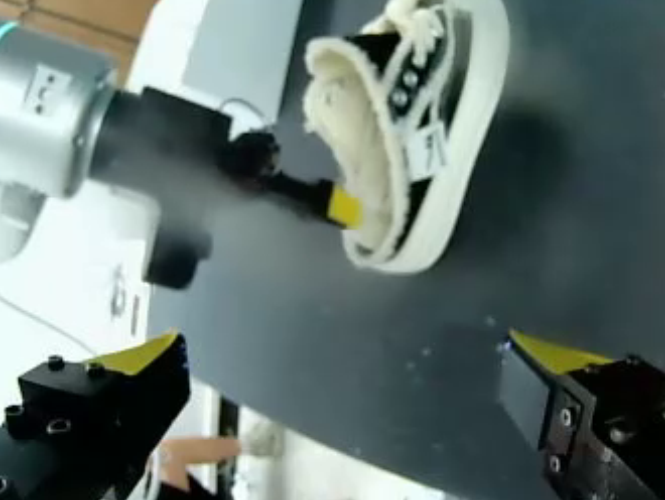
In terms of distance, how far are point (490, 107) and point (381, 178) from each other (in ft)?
0.304

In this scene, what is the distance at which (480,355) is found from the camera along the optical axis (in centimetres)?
28.1

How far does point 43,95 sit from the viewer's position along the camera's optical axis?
181mm

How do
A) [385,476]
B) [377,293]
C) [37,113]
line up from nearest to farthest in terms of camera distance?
1. [37,113]
2. [377,293]
3. [385,476]

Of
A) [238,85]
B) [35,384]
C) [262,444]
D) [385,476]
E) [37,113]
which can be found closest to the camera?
[35,384]

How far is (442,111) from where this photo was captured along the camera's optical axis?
0.926ft

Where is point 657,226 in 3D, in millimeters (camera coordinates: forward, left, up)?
(199, -191, 7)

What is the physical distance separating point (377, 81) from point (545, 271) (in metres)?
0.162

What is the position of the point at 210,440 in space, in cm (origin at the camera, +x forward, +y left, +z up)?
(152.5, 47.8, -76.3)

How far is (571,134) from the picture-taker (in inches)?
9.75

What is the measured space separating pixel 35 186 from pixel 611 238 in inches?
13.82

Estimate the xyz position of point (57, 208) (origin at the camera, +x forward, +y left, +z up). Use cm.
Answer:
(134.9, 102.3, 11.9)

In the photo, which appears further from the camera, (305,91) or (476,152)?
(305,91)

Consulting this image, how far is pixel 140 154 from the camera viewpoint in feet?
0.725

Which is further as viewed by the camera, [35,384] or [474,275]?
[474,275]

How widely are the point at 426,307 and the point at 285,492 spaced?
61.75 inches

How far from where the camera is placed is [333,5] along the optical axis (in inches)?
19.12

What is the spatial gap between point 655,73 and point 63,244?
1.689 m

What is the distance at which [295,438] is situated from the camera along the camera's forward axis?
1539 millimetres

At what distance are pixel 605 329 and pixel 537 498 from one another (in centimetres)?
12.3

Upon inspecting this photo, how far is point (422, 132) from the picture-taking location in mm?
267

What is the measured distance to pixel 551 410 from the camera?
0.083 meters

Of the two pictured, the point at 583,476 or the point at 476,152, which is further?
the point at 476,152
